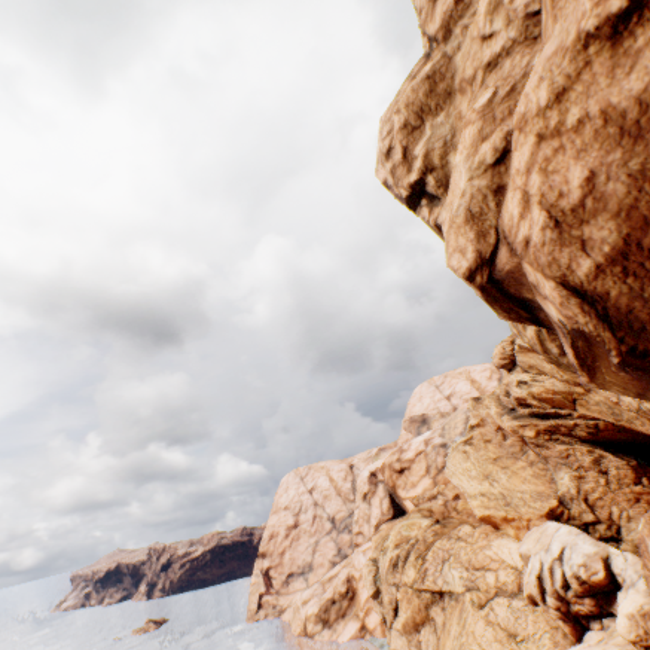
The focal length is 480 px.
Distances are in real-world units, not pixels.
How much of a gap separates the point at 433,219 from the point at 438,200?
16.4 inches

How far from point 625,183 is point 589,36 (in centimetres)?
161

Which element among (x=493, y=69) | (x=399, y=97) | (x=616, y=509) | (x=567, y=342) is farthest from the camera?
(x=616, y=509)

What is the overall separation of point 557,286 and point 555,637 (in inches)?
2088

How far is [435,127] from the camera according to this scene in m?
10.2

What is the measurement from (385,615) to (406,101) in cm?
6801

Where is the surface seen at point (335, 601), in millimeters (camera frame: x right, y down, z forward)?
(1202, 44589, 75356)

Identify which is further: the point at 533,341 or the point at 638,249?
the point at 533,341

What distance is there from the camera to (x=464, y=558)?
57.4 m

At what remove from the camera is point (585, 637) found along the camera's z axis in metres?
43.0

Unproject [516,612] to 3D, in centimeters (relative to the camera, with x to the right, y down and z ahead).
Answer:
(1895, 2913, 4955)

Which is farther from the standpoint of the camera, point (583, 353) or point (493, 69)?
point (493, 69)

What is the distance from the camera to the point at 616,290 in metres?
5.59

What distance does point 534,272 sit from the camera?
6.48 metres

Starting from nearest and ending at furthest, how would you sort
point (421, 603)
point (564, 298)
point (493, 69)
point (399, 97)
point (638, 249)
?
point (638, 249)
point (564, 298)
point (493, 69)
point (399, 97)
point (421, 603)

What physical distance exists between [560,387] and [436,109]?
132 feet

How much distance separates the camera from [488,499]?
58.5 meters

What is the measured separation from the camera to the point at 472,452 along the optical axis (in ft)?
201

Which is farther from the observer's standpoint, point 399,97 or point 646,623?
point 646,623

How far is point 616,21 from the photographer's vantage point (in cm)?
534

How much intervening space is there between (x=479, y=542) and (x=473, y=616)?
9631 mm

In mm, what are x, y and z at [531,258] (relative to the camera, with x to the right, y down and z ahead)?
(2542, -822, 6396)

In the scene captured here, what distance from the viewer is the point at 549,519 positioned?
51.1 m
